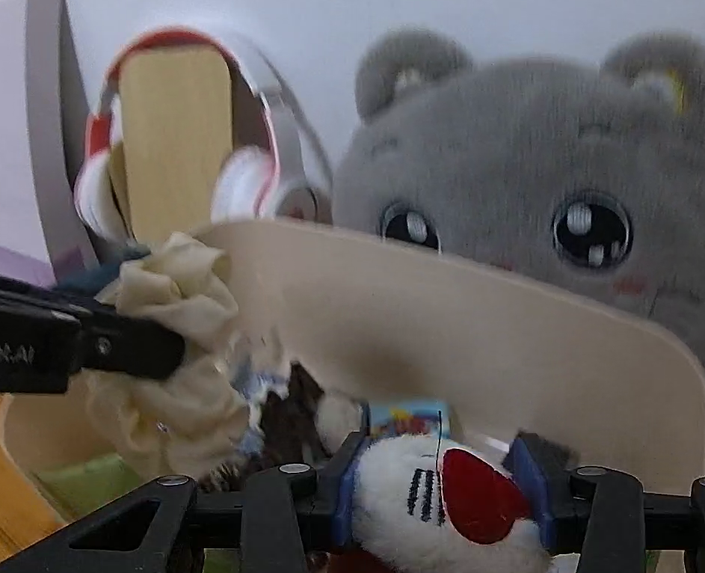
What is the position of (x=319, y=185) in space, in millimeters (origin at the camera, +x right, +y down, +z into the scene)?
(-26, -76, 420)

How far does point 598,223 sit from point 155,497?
254mm

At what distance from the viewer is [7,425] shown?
0.735ft

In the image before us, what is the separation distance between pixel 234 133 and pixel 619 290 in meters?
0.286

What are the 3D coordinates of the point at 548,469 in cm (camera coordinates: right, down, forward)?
(3.8, 3.6, 10.1)

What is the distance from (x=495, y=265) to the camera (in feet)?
0.977

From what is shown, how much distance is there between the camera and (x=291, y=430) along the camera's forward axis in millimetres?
265

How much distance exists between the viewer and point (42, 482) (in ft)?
0.683

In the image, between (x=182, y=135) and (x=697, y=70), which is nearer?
(x=697, y=70)

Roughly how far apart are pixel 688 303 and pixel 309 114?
0.287 m

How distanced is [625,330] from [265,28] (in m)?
0.315

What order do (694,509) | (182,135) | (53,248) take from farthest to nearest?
(53,248) → (182,135) → (694,509)

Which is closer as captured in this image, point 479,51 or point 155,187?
point 479,51

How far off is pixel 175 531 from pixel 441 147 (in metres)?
0.257

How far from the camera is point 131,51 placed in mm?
419

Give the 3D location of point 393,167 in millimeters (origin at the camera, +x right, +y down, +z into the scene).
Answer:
(22, -67, 313)

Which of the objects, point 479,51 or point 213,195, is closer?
point 479,51

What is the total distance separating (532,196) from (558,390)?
10.2 cm

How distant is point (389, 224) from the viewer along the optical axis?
0.326 meters

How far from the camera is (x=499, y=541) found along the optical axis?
0.318ft

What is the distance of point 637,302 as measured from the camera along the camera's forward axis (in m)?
0.275

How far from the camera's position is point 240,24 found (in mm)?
383

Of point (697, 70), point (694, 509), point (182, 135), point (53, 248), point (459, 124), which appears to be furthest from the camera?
point (53, 248)
